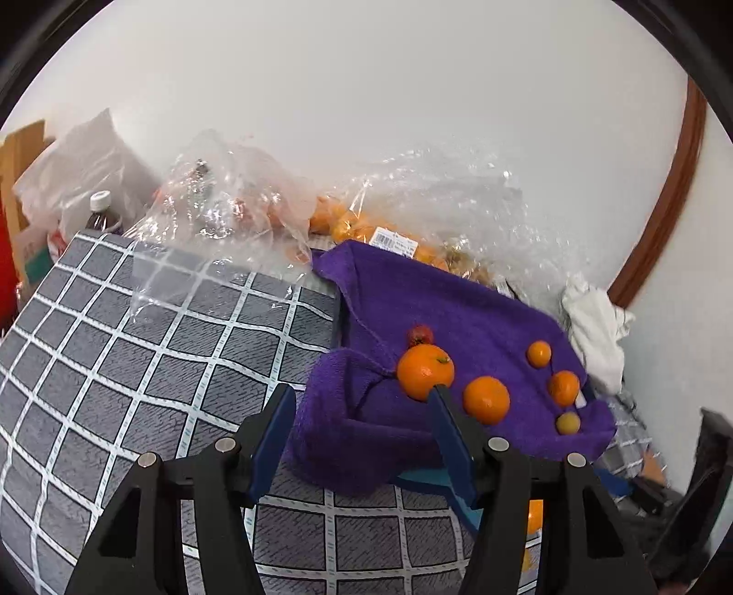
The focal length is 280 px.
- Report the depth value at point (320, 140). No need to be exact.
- Roughly 0.35 metres
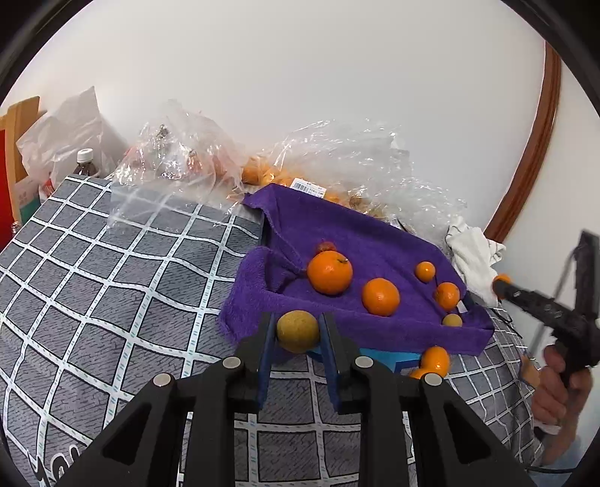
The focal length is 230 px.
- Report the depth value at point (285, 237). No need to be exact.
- Roughly 0.27 metres
